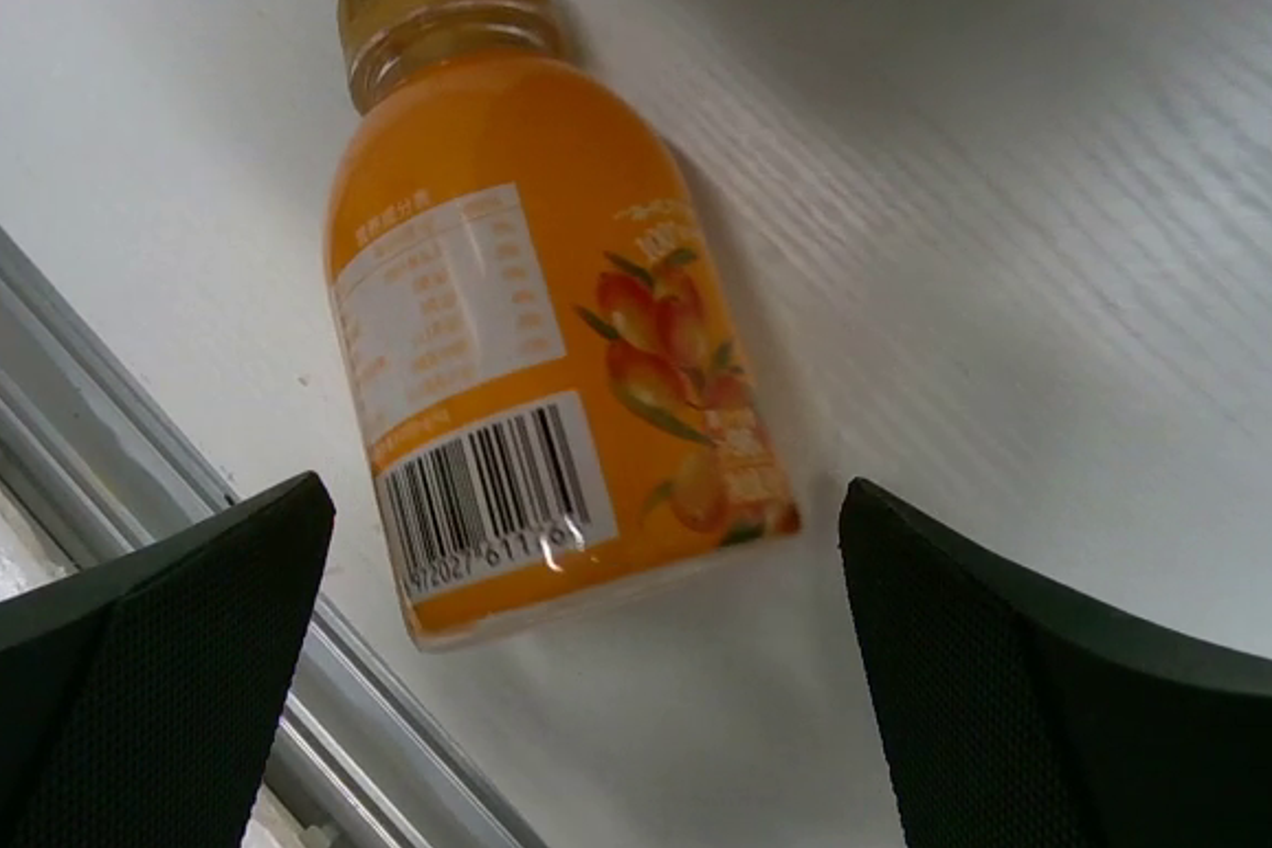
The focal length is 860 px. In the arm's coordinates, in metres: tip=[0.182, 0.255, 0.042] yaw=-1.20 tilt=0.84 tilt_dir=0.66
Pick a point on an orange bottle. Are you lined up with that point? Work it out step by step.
Orange bottle: at (519, 370)
Going straight down, the gripper lands at: (581, 500)
Offset right in the image ≈ 0.005 m (measured in the arm's xy plane; from this camera angle, the point appears left of the landing spot)
Offset up in the image ≈ 0.024 m
Image right, in the arm's axes = (cos(yaw), sin(yaw)) = (cos(-1.20), sin(-1.20)) = (0.362, -0.932)
Image up, in the arm's axes = (-sin(yaw), cos(yaw)) = (0.932, 0.362)
Move = offset right × image right + offset up × image up = 0.005 × (0.362, -0.932) + 0.024 × (0.932, 0.362) = (0.024, 0.004) m
Target = tip + move = (0.182, 0.255) + (0.024, 0.004) = (0.206, 0.259) m
Length of the move = √(0.024² + 0.004²) = 0.024 m
Lined up (within 0.02 m)? 0.024 ≥ 0.02, so no
